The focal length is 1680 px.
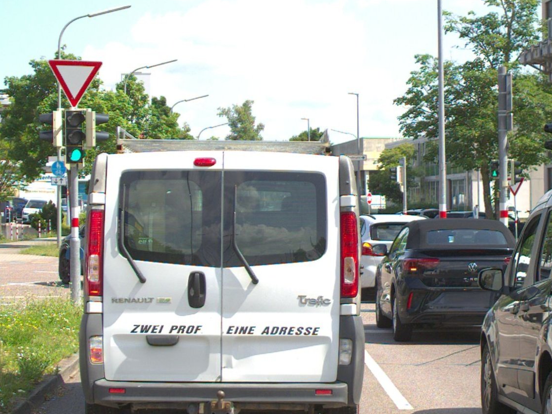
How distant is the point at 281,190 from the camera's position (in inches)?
415

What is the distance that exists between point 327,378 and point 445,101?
197 ft

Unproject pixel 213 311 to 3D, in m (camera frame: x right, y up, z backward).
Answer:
(-0.39, -0.64, -10.43)

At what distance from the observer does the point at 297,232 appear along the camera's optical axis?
1273 cm

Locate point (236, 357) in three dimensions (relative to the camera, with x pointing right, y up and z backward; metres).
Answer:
(-0.25, -0.94, -10.53)

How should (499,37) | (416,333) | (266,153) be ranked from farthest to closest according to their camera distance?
1. (499,37)
2. (416,333)
3. (266,153)

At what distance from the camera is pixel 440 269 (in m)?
19.9

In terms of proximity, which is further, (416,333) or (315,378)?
(416,333)

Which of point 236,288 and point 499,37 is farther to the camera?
point 499,37

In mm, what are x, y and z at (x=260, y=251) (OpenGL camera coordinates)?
(-100, -277, -10511)

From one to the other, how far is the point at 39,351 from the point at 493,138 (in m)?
53.0

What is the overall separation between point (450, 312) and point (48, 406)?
7.74 meters

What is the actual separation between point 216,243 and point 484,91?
58.0 m

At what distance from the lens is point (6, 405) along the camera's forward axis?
39.6 feet

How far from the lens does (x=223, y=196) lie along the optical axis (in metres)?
10.6

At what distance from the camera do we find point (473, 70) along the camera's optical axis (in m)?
69.1

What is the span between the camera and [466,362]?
1790cm

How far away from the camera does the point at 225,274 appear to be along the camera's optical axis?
10.5m

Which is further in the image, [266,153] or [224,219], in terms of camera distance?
[266,153]

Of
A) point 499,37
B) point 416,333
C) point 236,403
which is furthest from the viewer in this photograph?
point 499,37

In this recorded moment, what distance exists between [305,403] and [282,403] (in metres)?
0.15

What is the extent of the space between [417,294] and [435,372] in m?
3.02

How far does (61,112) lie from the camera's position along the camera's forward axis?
6682cm
